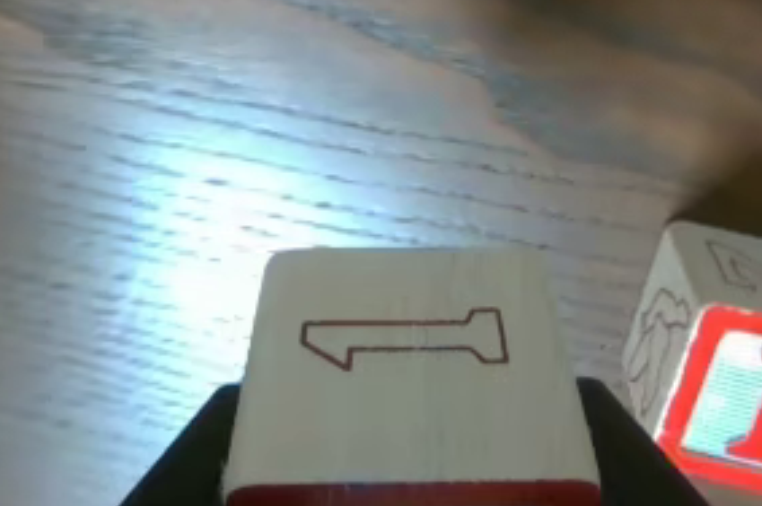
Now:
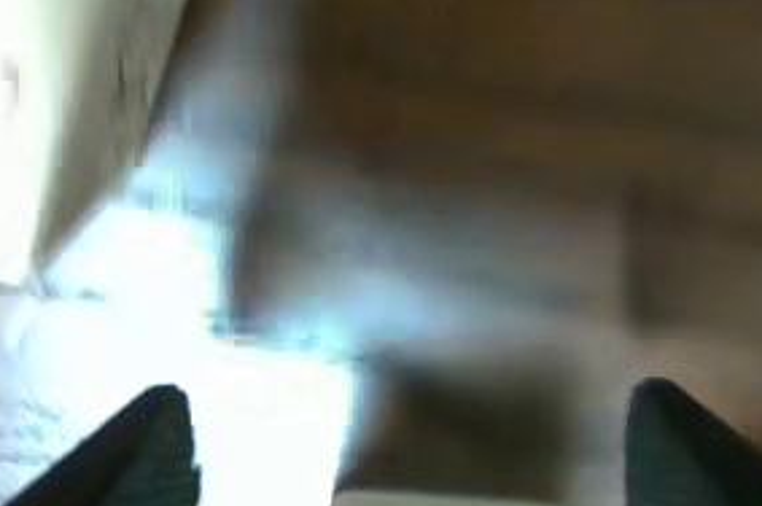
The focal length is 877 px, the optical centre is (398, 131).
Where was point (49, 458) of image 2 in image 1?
[217, 116]
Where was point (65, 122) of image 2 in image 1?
out of view
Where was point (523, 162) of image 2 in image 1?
out of view
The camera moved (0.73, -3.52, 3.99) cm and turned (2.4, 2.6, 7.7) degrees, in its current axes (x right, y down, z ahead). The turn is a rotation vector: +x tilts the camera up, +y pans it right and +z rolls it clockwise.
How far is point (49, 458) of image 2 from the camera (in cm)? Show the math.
In image 1: (217, 116)
Lens distortion: small
With the camera's turn undone = (217, 116) rotated by (-2.4, -2.6, -7.7) degrees = (177, 180)
Disparity in y = 180 - 458 = -278 px
Pixels from centre = 180 - 131 = 49 px
Depth = (focal length * move down - pixels from centre * move ahead) / disparity = (877 * (-3.52) - 49 * 3.99) / (-278) = (-3087.04 - 195.51) / (-278) = -3282.55 / (-278) = 11.8 cm
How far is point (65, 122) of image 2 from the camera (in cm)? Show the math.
In image 1: out of view, so can't triangulate
Depth ~ 7.2 cm
